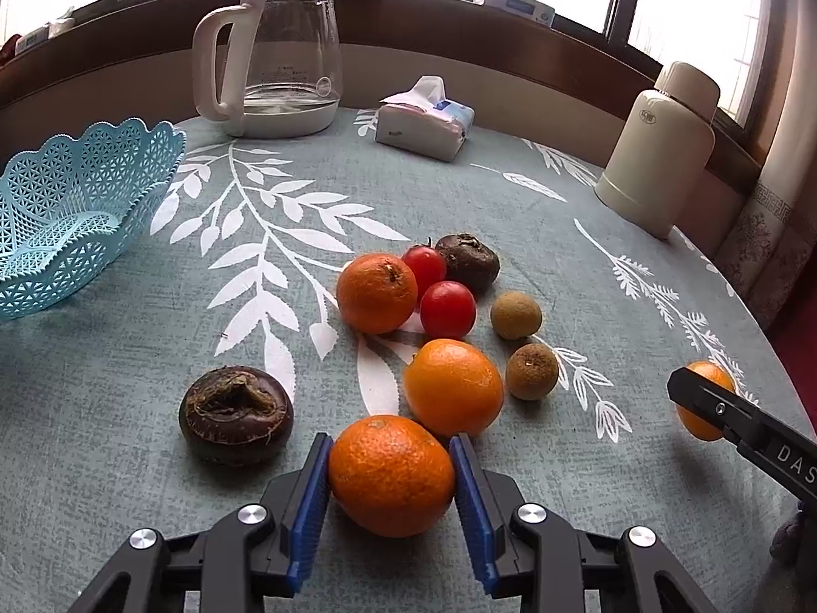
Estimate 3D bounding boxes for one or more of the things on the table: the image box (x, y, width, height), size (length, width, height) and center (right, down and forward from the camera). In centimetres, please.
1. dark brown water chestnut: [179, 366, 115, 100], [4.1, 3.4, 2.7], [-6.1, 3.9, 11.9] cm

